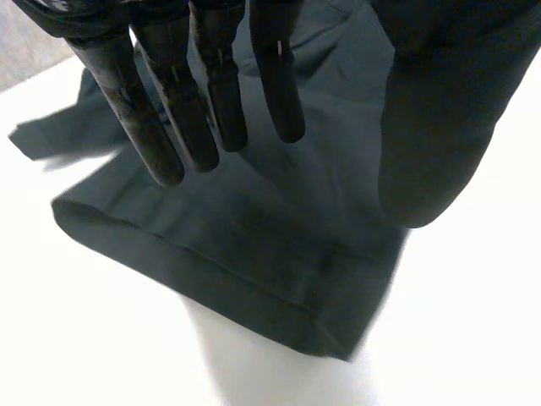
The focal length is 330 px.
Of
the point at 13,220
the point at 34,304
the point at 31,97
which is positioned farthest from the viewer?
the point at 31,97

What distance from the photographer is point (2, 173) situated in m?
0.344

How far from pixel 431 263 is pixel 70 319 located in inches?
9.14

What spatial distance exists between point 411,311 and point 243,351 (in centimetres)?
10.0

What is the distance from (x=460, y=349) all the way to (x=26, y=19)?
83.2 centimetres

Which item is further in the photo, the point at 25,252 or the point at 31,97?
the point at 31,97

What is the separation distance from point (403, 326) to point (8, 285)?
271 mm

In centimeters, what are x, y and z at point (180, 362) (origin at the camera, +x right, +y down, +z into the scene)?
(-5.2, 9.0, 18.9)

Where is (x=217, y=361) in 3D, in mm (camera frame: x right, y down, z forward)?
(-30, 88, 187)

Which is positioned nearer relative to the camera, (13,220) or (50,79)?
(13,220)

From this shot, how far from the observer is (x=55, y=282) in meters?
0.231

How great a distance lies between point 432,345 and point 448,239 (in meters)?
0.070

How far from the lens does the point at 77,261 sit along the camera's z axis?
23.9 cm

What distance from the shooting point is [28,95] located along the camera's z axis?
59.1 cm

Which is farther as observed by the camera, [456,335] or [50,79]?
[50,79]

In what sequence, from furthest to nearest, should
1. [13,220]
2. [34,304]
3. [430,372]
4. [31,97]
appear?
[31,97]
[13,220]
[34,304]
[430,372]

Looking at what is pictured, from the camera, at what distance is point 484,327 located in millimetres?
181

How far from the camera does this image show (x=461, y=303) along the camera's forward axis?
19.0cm

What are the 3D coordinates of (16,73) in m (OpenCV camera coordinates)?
(-0.500, -0.261, 0.646)

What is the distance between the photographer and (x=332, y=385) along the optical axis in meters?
0.175

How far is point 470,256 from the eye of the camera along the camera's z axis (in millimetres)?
206

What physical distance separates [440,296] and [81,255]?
0.244 metres

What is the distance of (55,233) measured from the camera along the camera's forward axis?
0.867 ft
